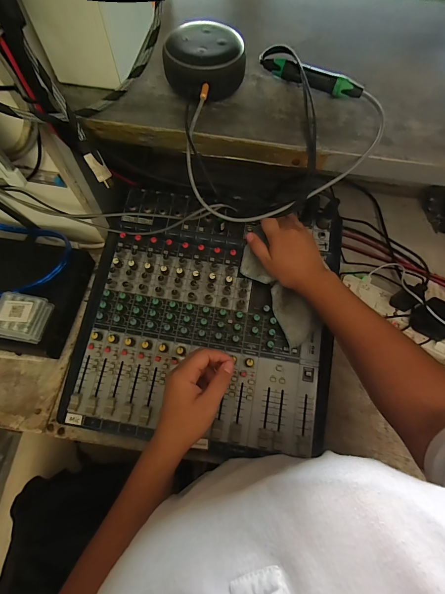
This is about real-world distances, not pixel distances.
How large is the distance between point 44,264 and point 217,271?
30.5 cm

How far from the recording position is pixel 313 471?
19.3 centimetres

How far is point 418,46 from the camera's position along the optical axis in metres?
0.417

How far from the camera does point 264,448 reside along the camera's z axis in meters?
0.377

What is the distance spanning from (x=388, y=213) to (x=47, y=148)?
61.4 cm

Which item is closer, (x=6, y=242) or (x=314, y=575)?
(x=314, y=575)

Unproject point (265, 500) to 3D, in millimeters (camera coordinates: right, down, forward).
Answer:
(29, 138, 195)

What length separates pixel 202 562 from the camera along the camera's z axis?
16.7cm

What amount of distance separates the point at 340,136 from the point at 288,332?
249 mm

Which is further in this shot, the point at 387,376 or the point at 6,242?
the point at 6,242

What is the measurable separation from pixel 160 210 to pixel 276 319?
25.3 centimetres

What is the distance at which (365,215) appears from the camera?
601 millimetres

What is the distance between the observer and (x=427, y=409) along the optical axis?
27.9 cm

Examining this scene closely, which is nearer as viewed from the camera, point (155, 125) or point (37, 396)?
point (155, 125)

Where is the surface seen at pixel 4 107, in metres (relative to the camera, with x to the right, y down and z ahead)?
(-0.212, -0.184, 0.278)

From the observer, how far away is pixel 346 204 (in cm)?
62.6

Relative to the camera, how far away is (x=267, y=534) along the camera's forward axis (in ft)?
0.570

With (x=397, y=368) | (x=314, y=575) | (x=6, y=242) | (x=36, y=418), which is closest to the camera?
(x=314, y=575)

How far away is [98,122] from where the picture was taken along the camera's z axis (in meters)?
0.329

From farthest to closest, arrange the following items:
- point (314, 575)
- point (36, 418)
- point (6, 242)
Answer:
1. point (6, 242)
2. point (36, 418)
3. point (314, 575)

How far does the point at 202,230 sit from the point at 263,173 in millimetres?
250

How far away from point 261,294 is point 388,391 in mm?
204

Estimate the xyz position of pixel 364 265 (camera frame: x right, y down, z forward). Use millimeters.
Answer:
(266, -59, 538)
